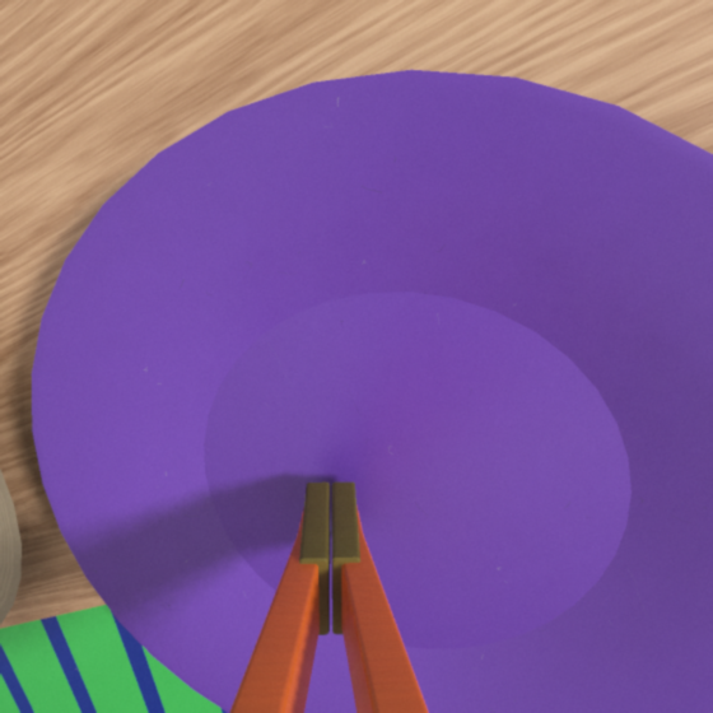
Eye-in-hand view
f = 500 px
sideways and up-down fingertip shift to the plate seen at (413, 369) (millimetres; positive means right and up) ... 24, 48
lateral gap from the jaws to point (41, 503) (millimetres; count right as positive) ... -114
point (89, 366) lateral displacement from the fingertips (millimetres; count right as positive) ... -70
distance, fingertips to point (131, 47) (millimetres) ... 139
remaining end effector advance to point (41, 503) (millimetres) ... 40
